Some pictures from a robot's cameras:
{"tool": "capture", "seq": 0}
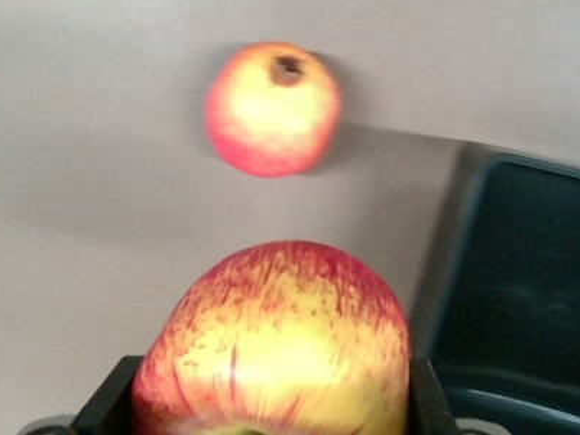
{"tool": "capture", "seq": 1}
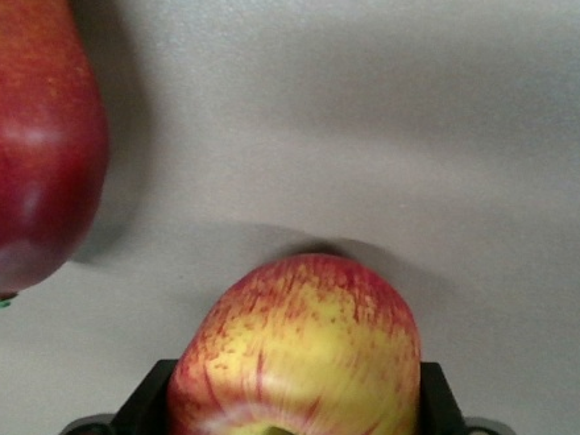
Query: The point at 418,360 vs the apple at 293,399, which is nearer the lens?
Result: The apple at 293,399.
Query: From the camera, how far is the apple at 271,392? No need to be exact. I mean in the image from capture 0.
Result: 12 cm.
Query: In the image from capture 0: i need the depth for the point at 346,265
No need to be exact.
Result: 15 cm.
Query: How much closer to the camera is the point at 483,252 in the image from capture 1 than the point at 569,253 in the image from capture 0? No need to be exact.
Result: 20 cm.
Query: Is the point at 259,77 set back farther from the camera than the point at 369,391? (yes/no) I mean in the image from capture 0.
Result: Yes.
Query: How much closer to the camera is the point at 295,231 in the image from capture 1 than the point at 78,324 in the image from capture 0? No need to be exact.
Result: 26 cm.
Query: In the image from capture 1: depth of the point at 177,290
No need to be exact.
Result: 19 cm.
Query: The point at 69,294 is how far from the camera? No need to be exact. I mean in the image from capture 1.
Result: 20 cm.
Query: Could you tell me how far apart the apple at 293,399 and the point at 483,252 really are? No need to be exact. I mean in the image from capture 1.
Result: 8 cm.
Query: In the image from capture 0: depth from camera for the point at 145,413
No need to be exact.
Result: 13 cm.
